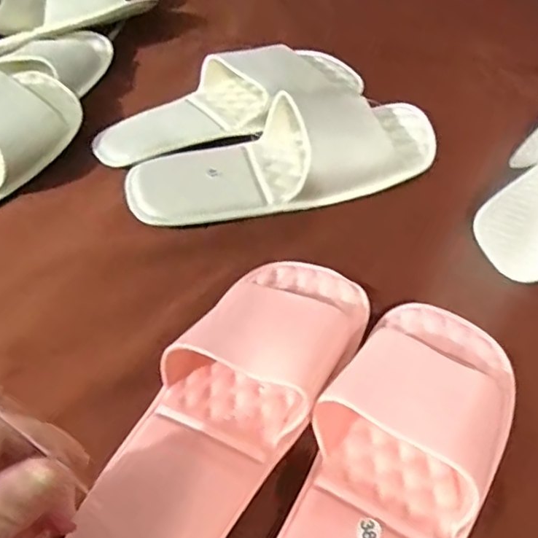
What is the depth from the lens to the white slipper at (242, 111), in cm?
53.5
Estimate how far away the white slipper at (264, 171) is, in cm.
47.6
